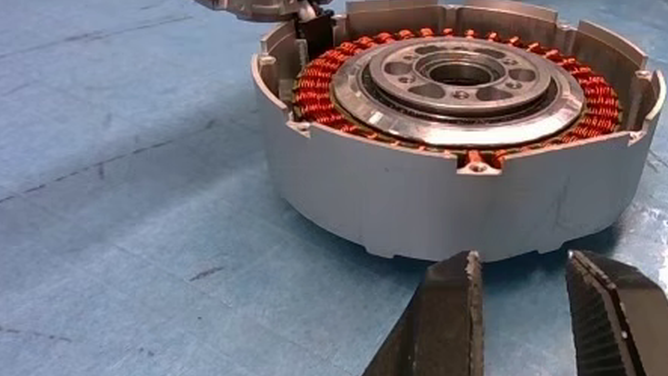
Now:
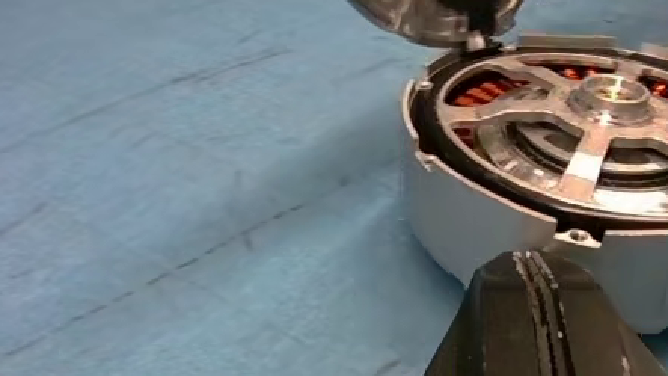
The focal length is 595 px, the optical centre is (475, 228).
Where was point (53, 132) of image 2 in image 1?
out of view
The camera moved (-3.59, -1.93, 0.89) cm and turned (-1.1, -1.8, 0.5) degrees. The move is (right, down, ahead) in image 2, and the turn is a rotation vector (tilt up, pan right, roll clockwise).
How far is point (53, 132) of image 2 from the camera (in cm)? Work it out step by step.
Match in image 1: out of view, so can't triangulate
Depth by eye ≈ 18.7 cm
